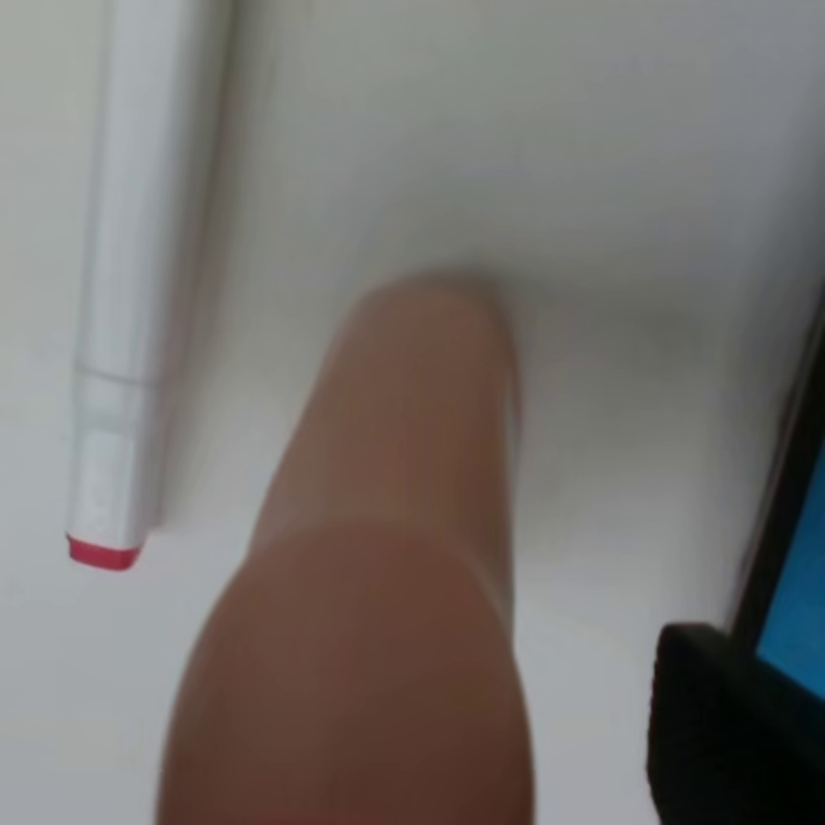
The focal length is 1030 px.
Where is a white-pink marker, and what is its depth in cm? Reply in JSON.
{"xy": [165, 43], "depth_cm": 13.8}
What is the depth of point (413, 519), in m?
0.096
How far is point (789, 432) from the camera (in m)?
0.151
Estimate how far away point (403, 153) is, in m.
0.150
